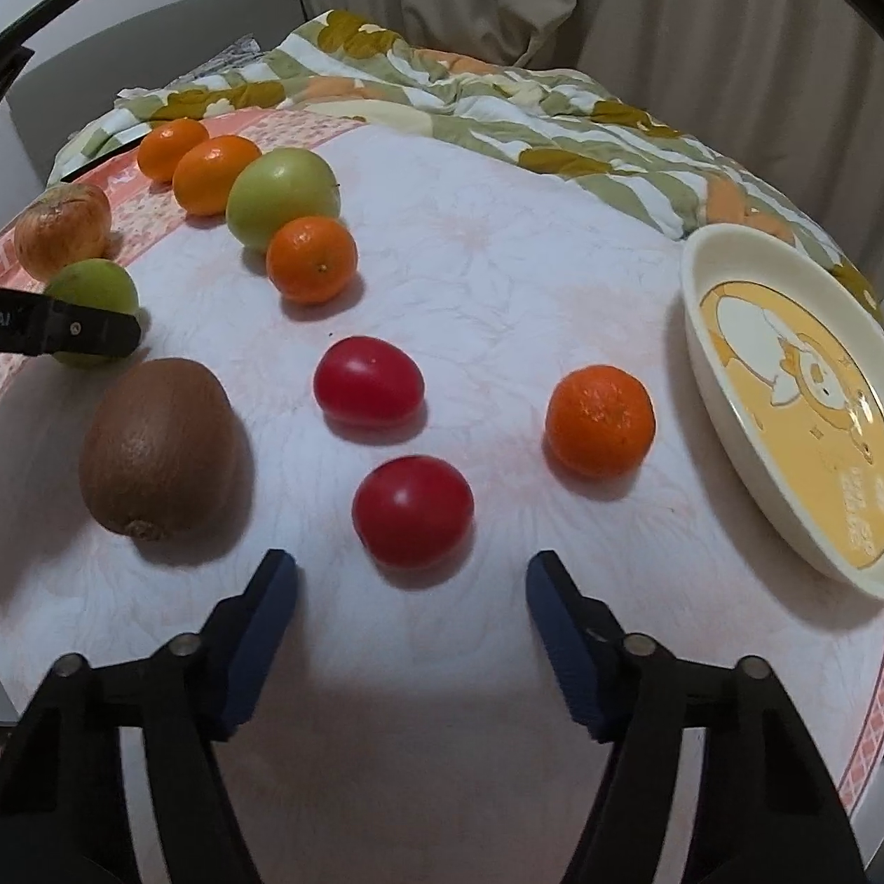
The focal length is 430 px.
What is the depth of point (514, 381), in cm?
14.0
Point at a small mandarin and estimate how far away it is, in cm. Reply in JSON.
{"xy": [601, 422], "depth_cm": 10.4}
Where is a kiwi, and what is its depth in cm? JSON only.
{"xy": [162, 446], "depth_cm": 9.7}
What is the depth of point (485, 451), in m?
0.128
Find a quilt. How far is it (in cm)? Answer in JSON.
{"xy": [478, 92], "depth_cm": 63.6}
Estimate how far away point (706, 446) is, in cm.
12.7
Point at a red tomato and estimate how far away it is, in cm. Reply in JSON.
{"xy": [413, 510], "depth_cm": 9.7}
